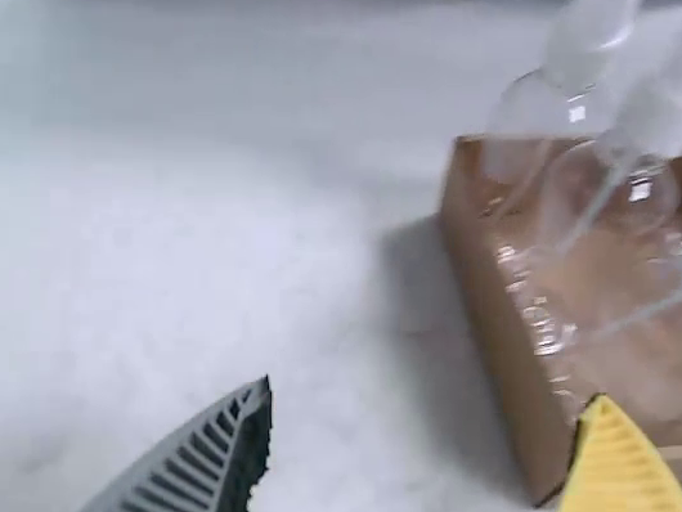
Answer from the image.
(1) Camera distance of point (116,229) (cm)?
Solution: The depth is 27.6 centimetres.
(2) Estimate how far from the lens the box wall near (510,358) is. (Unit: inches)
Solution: The box wall near (510,358) sits about 9.0 inches away.
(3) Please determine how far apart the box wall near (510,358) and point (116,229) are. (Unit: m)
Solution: My estimate is 0.188 metres.
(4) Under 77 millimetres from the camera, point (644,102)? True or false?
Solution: False.
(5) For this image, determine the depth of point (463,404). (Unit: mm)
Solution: Maybe 235 millimetres.
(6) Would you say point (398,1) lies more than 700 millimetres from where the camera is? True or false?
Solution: False.
